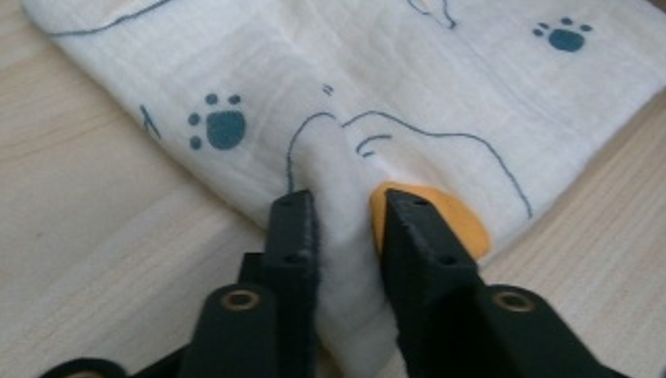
**Question:** I'm trying to tell which is farther from the camera, the spot at <548, 255> or the spot at <241, 149>.
**Answer:** spot at <548, 255>

**Question:** For this image, determine the depth of the spot at <115, 90>. Report lengths in centimetres. Just the number.
**Answer:** 11.7

**Question:** Am I right that the spot at <333, 287> is closer to the camera than the spot at <88, 113>, or not?
**Answer:** yes

